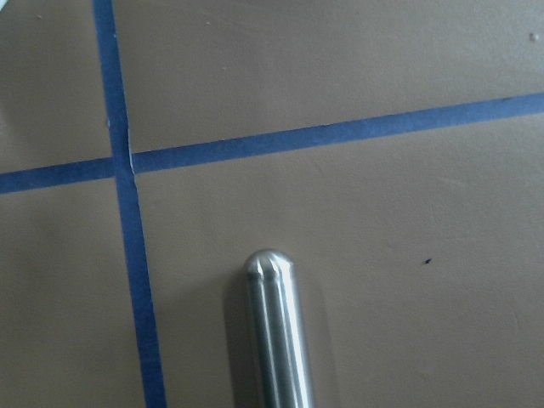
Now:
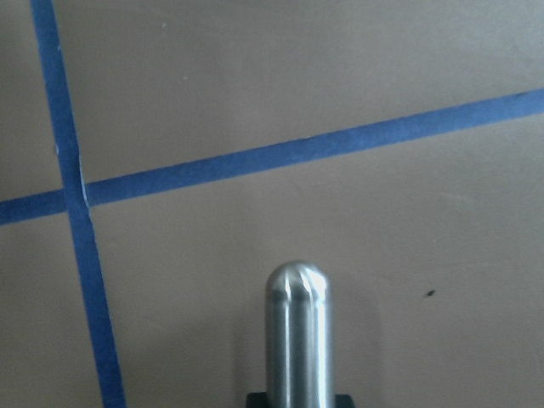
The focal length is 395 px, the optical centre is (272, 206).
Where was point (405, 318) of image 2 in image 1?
[404, 282]
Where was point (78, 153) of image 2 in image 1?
[128, 127]
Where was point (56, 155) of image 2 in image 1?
[108, 127]
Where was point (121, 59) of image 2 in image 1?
[171, 49]
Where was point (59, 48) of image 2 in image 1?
[116, 35]
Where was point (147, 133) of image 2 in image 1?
[189, 113]
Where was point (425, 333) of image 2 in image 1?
[421, 296]
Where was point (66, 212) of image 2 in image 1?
[114, 178]
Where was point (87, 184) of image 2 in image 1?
[133, 154]
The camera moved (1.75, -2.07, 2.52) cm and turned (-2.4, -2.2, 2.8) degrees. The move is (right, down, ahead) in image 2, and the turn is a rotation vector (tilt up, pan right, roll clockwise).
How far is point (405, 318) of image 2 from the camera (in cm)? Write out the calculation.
In image 1: (404, 282)
Lens distortion: small
Corrected for the turn = (404, 282) rotated by (2.4, 2.2, -2.8) degrees = (423, 259)
Parallax in y = 259 - 318 = -59 px
Pixels from centre = 259 - 206 = 53 px
Depth = (focal length × move down - pixels from centre × move ahead) / parallax = (395 × (-2.07) - 53 × 2.52) / (-59) = (-817.65 - 133.56) / (-59) = -951.21 / (-59) = 16.1 cm
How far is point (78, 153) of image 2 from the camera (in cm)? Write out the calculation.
In image 1: (128, 127)
Lens distortion: small
Corrected for the turn = (128, 127) rotated by (2.4, 2.2, -2.8) degrees = (140, 118)
Parallax in x = 140 - 78 = 62 px
Pixels from centre = 140 - 272 = -132 px
Depth = (focal length × move right - pixels from centre × move ahead) / parallax = (395 × 1.75 - (-132) × 2.52) / 62 = (691.25 - (-332.64)) / 62 = 1023.89 / 62 = 16.5 cm
